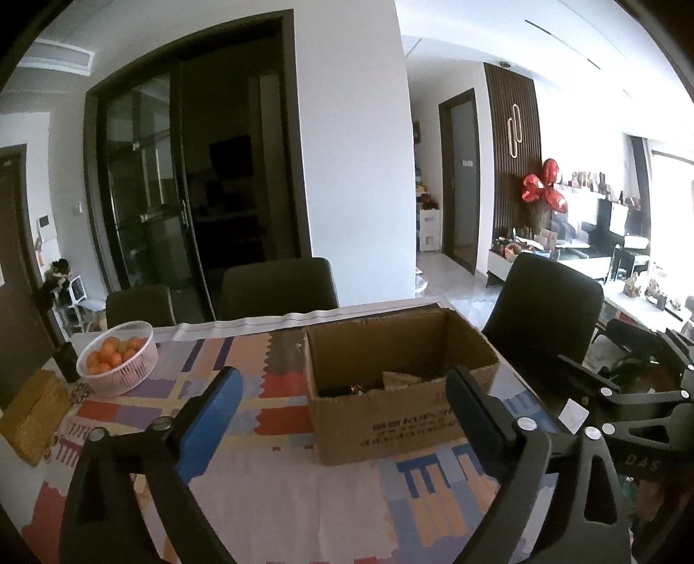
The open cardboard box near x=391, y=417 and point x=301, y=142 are 134 cm apart.
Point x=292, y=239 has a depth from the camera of 156 cm.
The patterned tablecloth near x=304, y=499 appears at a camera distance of 27 cm.
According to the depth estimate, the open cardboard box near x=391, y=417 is 28 cm from the camera.
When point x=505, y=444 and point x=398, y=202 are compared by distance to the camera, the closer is point x=505, y=444.
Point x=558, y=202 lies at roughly 182 cm from the camera.
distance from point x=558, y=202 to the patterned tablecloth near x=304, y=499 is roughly 285 cm
